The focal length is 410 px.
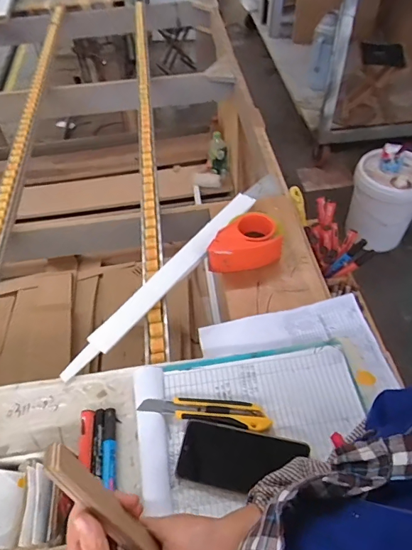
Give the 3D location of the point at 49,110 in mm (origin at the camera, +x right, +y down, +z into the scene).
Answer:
(-565, -594, 1474)

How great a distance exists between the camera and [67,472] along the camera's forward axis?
32.1cm

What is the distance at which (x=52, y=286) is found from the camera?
1.483 meters

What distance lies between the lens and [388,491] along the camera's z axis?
27.5 centimetres

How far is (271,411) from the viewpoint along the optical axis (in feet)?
1.887

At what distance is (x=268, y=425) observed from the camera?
548 mm

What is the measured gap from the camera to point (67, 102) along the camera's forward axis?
1432 millimetres

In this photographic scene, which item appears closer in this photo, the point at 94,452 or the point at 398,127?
the point at 94,452

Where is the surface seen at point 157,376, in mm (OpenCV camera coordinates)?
(-73, 153, 614)

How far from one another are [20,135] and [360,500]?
118.3 cm

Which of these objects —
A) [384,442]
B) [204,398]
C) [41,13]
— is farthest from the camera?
[41,13]

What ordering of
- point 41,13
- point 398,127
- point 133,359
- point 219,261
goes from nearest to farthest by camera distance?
point 219,261
point 133,359
point 41,13
point 398,127

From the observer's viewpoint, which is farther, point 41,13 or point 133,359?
point 41,13

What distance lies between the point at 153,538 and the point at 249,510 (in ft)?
0.319

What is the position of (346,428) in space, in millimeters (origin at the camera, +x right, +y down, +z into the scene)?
(189, 206, 550)

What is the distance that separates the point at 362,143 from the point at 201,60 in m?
0.902

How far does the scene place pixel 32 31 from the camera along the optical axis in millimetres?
1671

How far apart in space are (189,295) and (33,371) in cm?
58.9

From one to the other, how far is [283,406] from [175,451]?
0.161m

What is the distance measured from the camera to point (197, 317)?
134.5cm

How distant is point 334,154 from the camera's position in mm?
2170

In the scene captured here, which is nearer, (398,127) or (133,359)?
(133,359)

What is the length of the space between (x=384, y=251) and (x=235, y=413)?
4.952ft
